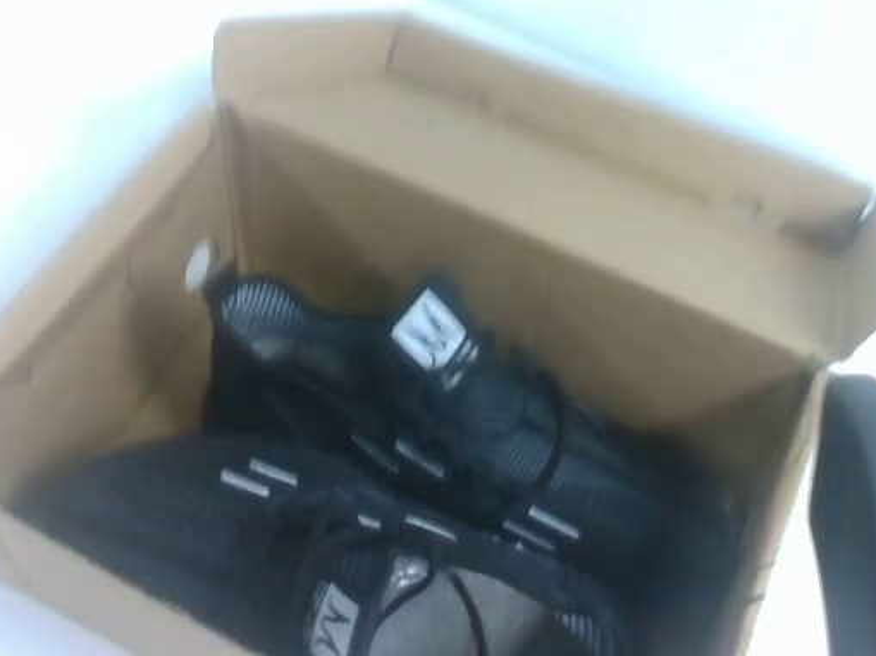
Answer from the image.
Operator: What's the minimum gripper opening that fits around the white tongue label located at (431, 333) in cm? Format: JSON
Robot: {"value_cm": 2.8}
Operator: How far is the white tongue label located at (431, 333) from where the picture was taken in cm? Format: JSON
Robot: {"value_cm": 45.9}
